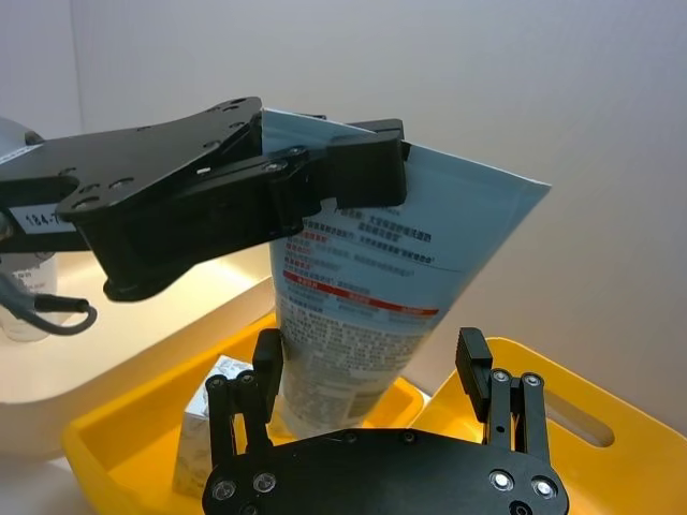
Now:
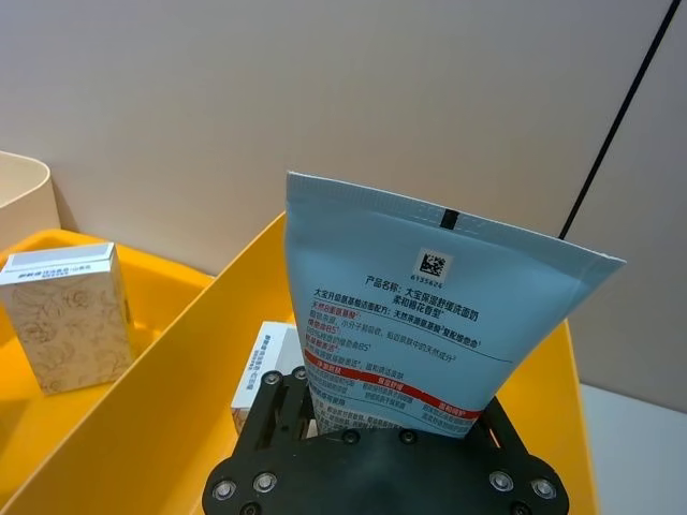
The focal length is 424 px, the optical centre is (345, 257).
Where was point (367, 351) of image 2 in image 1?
moved
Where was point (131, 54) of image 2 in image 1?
hidden
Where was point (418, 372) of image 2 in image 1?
moved
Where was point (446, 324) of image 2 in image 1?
moved
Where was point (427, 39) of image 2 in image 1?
[634, 255]
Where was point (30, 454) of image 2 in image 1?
hidden
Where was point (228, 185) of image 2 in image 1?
hidden
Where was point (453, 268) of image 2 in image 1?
moved
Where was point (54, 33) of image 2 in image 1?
hidden
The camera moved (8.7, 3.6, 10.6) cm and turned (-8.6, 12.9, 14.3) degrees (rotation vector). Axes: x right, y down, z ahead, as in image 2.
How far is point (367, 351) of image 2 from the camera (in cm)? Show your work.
Same point in image 1: it moved, so can't triangulate
Depth by eye ≈ 11.1 cm
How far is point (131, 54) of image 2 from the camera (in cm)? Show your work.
Same point in image 1: hidden, so can't triangulate
Depth by eye ≈ 32.7 cm
